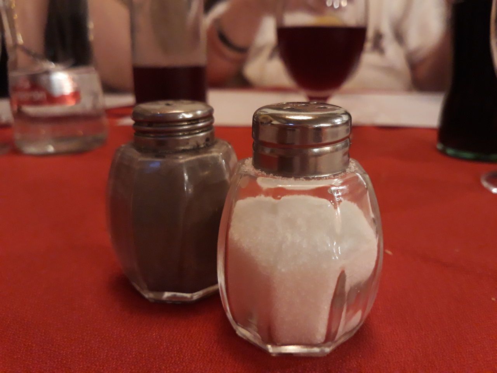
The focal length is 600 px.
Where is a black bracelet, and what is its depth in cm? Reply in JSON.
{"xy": [227, 40], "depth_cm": 81.8}
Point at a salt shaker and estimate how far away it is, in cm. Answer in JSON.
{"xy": [299, 234], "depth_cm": 19.8}
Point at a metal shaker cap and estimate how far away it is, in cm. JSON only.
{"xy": [301, 138], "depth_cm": 19.2}
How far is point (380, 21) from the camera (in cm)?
87.4
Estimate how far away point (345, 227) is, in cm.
20.1
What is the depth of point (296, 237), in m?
0.20
